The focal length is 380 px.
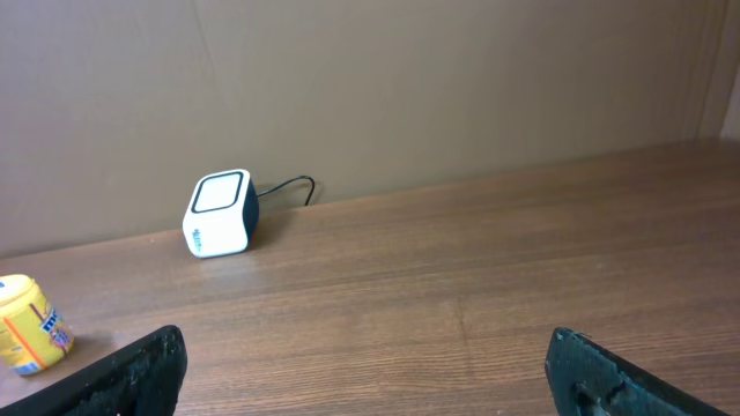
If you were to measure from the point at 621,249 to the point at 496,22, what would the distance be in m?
0.346

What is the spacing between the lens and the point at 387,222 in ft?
1.777

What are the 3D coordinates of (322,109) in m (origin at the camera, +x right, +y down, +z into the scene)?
(-0.070, -0.153, 0.589)

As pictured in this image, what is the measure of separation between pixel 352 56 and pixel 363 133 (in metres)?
0.118

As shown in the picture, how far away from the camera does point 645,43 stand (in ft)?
1.767

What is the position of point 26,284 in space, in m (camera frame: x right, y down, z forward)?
(-0.350, 0.080, 0.382)

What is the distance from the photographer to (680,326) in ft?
0.970

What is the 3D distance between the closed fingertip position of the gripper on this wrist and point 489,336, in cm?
26.3

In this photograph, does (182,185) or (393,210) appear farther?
(182,185)

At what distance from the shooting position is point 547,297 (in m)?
0.350

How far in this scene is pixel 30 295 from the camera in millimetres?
377

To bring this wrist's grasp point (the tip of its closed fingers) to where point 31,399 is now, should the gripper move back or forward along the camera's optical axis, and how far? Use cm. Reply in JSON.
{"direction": "back", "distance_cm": 3.5}

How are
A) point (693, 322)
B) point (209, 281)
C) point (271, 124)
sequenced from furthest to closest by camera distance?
point (271, 124) > point (209, 281) > point (693, 322)

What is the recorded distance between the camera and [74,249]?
0.674 metres

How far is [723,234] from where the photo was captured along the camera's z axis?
1.263 feet

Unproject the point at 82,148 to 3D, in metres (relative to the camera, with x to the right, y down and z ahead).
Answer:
(-0.475, -0.098, 0.621)

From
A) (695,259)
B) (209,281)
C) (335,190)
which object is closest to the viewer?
(695,259)

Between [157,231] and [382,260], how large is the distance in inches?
18.44

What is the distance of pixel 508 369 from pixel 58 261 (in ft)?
2.381

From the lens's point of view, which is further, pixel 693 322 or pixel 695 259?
pixel 695 259

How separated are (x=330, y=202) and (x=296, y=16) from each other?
0.943ft

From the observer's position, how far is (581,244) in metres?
0.412

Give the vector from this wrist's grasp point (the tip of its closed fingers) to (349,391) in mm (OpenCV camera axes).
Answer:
(-13, 113, 204)

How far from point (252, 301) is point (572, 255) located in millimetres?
358

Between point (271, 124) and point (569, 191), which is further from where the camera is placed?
point (271, 124)

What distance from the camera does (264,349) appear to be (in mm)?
359

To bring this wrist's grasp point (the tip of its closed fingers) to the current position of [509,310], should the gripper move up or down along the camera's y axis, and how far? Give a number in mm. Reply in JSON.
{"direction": "down", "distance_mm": 61}
